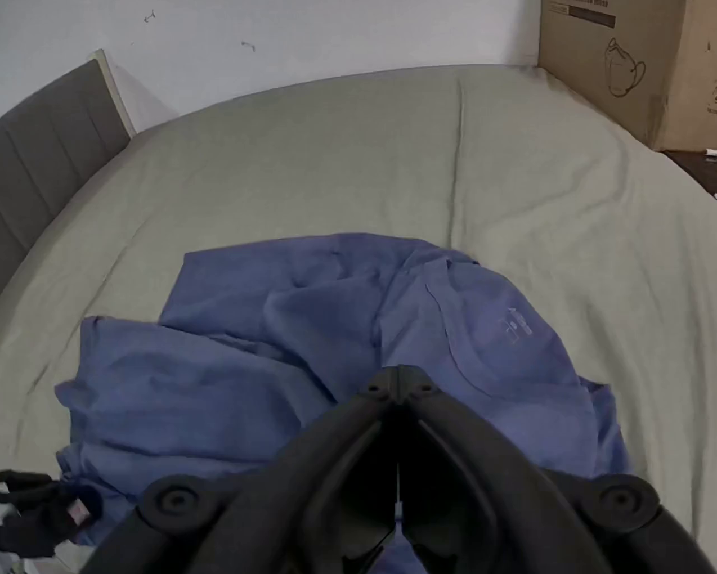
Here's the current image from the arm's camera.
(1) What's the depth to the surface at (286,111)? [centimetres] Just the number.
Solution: 68.4
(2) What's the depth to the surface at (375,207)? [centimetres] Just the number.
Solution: 37.7
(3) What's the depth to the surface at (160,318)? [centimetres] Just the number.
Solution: 32.6
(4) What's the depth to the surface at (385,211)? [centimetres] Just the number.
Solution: 36.9
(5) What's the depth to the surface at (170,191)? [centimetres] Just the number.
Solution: 52.7
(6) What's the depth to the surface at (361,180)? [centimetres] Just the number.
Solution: 42.0
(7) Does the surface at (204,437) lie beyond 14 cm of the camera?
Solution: yep
